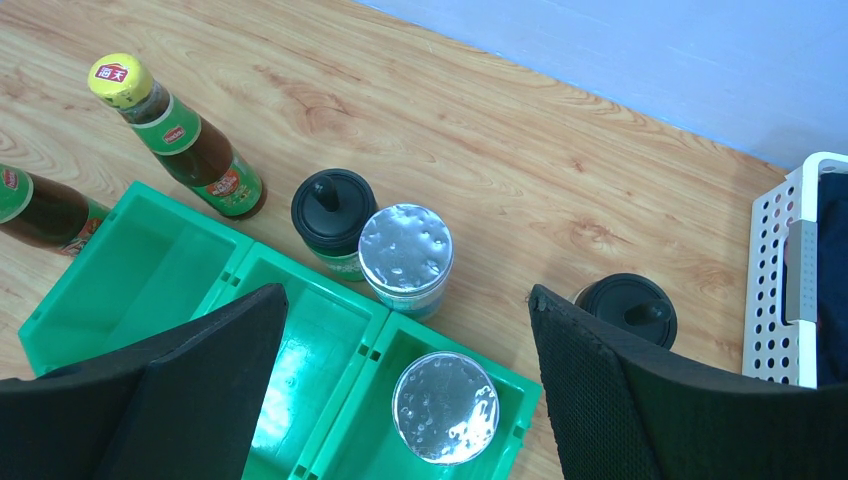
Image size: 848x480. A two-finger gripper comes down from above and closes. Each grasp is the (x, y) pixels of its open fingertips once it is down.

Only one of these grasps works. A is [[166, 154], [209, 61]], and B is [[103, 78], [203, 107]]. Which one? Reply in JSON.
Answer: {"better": "B", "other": "slips"}

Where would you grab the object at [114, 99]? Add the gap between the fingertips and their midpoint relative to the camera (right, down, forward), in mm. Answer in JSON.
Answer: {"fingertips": [[117, 136], [183, 83]], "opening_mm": 54, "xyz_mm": [-177, -84, 280]}

